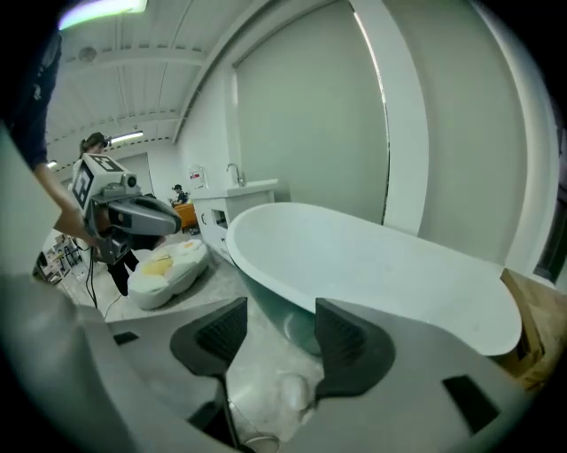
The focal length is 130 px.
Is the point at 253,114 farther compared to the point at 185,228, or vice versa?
the point at 185,228

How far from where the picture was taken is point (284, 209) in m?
0.78

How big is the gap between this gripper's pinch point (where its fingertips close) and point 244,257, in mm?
271

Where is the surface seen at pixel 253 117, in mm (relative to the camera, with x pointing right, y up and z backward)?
(-312, 1150, -1118)

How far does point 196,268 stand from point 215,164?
1.39 m

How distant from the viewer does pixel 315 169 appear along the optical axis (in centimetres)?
95.7

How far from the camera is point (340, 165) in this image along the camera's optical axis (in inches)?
32.79

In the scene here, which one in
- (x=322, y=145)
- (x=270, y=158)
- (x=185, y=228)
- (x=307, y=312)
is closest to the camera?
(x=307, y=312)

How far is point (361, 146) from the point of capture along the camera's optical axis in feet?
2.31

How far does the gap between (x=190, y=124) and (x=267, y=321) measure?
3.33 metres

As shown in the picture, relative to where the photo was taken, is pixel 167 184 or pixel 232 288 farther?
pixel 167 184

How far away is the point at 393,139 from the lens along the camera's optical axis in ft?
1.56

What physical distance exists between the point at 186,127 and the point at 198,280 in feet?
10.30

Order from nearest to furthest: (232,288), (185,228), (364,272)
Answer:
(364,272)
(232,288)
(185,228)

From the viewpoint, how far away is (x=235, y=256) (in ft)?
1.18

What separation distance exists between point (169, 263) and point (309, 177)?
1.44 meters

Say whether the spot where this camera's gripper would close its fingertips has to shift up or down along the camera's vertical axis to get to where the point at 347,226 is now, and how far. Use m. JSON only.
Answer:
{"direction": "up", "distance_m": 0.072}

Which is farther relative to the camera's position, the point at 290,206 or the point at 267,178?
the point at 267,178

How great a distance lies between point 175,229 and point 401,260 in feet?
2.75

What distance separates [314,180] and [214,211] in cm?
82.5

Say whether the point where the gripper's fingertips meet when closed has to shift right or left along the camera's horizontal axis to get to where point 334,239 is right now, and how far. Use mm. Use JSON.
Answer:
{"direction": "right", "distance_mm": 296}

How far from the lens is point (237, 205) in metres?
0.84

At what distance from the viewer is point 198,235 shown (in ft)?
7.08

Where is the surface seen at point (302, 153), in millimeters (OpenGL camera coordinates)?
(144, 602, -972)

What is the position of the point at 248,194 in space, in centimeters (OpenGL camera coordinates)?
(-24.3, 24.0, -87.7)

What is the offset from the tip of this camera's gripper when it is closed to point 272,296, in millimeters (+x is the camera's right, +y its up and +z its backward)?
(-20, -100, -178)

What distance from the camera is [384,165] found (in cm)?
66.3
